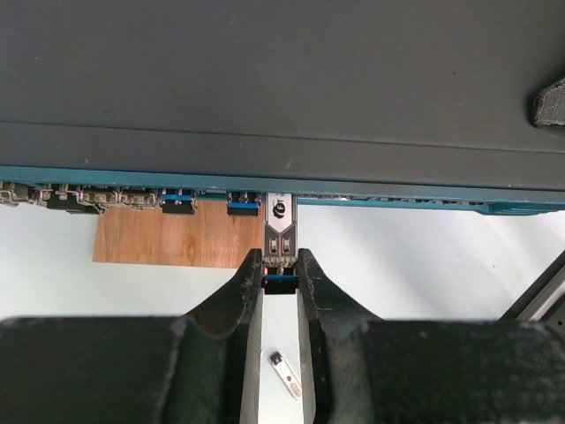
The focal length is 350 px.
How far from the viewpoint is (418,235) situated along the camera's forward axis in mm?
461

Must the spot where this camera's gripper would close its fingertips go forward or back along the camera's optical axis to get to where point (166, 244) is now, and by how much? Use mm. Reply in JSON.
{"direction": "forward", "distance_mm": 261}

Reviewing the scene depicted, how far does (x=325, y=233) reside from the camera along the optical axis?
447 mm

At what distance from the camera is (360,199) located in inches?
6.67

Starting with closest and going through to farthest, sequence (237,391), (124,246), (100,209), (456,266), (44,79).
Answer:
(237,391) < (44,79) < (100,209) < (124,246) < (456,266)

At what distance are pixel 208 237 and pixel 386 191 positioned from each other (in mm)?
314

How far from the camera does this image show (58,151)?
12.3 cm

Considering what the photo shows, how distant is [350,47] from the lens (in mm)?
137

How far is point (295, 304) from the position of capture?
16.90 inches

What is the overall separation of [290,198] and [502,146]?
0.293 ft

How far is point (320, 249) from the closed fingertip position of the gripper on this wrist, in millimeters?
298

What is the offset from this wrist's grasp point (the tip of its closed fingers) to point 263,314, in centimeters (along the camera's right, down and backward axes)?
(-2.5, 10.5, -27.4)

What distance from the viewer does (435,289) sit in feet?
1.491

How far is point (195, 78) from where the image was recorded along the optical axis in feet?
0.427

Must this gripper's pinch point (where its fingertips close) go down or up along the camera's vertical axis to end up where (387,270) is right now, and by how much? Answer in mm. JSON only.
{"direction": "down", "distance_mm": 55}

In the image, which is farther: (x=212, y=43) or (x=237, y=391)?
(x=212, y=43)

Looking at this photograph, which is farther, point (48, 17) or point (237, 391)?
point (48, 17)

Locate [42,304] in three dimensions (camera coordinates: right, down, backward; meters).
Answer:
(-0.281, 0.104, -0.395)

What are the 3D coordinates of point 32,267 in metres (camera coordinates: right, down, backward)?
(-0.296, 0.061, -0.399)

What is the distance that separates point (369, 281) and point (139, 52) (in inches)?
15.15

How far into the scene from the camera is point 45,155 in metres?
0.123

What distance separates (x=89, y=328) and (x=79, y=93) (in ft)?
0.401

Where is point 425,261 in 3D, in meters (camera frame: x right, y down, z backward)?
(0.186, 0.063, -0.457)

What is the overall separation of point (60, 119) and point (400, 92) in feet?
0.424

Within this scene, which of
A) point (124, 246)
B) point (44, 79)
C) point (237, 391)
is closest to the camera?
point (237, 391)

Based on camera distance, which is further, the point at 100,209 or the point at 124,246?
the point at 124,246

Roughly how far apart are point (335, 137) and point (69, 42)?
106mm
